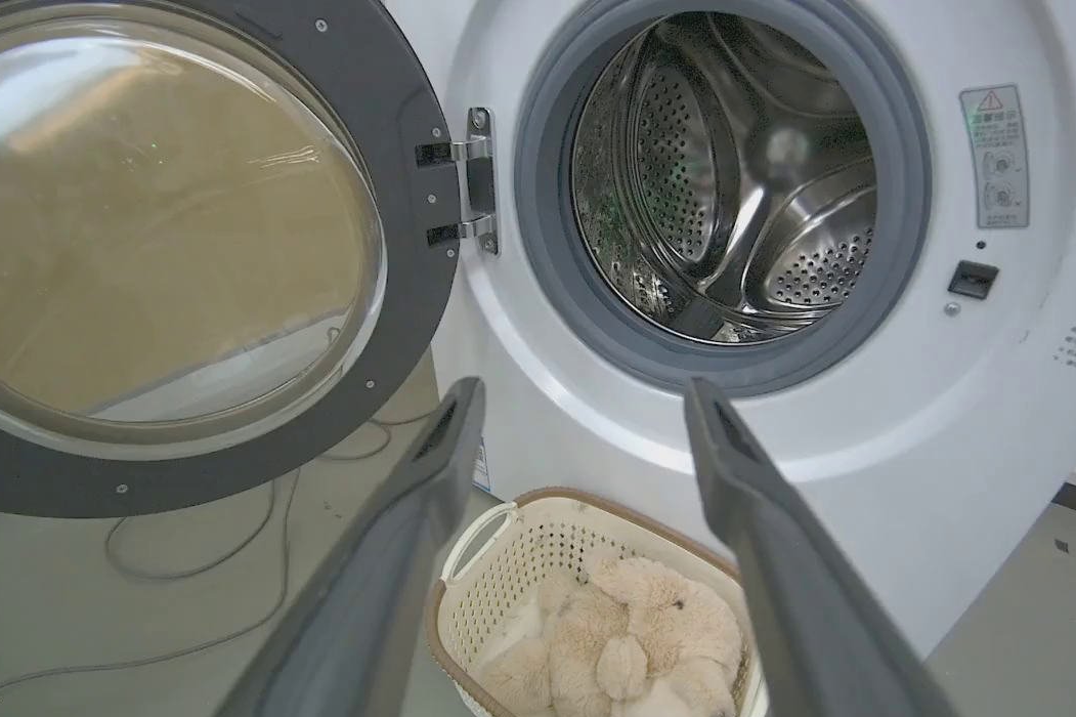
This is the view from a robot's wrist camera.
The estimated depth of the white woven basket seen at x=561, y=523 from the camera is 24 in.
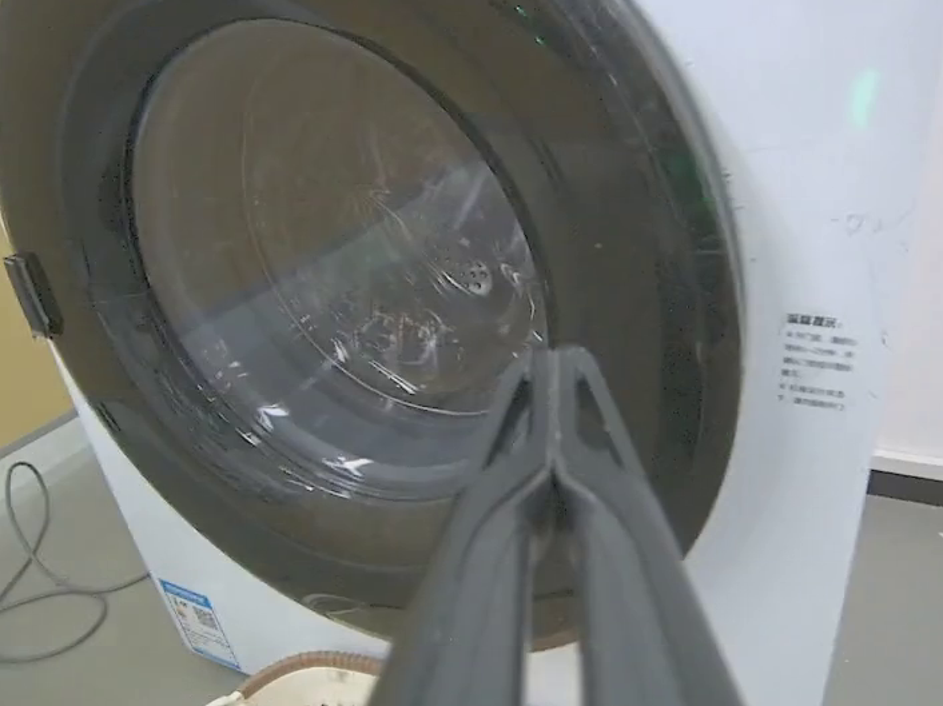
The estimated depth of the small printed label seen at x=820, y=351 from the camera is 11 in.
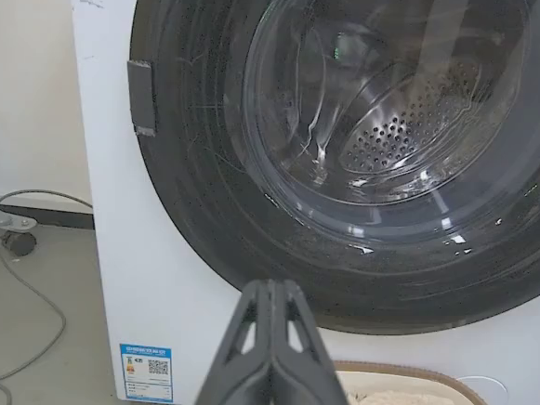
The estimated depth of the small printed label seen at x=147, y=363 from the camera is 24 in.
